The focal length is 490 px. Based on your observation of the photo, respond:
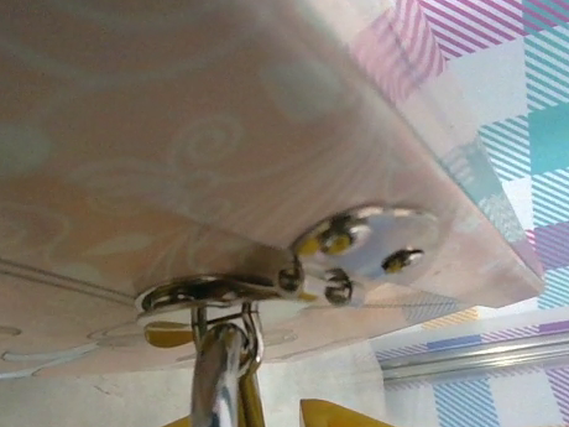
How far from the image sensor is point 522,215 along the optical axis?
63.2 cm

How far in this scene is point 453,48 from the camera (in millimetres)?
496

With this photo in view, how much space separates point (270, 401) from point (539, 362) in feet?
2.079

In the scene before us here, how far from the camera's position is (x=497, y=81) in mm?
516

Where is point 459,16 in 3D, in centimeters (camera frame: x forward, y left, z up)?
(47.6, -16.6, 18.7)

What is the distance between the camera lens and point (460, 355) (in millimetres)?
814

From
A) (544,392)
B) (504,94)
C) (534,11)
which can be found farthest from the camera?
(544,392)

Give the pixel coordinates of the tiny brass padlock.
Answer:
[217, 418]

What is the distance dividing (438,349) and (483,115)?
0.444 m

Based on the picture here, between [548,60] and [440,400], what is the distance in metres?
0.551

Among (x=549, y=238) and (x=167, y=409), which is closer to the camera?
(x=167, y=409)

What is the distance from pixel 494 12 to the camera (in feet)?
1.552

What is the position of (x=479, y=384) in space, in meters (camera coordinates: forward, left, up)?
(0.796, -0.323, -0.283)

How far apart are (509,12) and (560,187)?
0.781 feet

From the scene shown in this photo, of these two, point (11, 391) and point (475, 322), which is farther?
point (475, 322)

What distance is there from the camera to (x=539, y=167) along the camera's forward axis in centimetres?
58.2

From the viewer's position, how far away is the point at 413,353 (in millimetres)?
833

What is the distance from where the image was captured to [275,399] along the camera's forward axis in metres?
0.328
